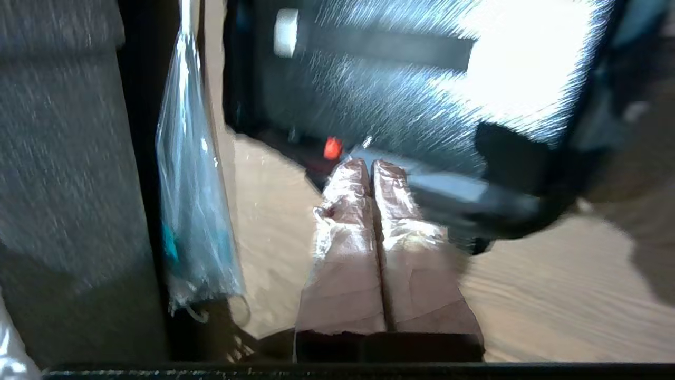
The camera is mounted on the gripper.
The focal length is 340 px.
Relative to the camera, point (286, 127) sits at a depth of 29.8cm.
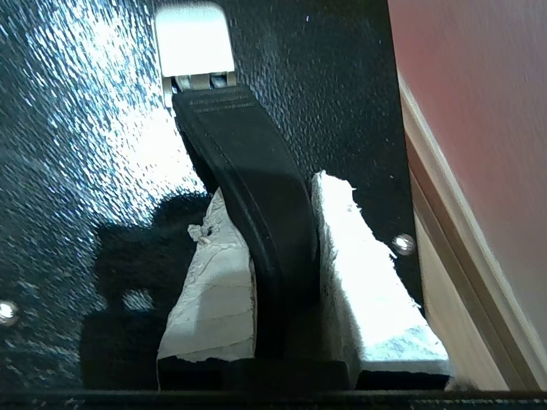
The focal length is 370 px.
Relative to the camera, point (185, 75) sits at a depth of 11.9cm.
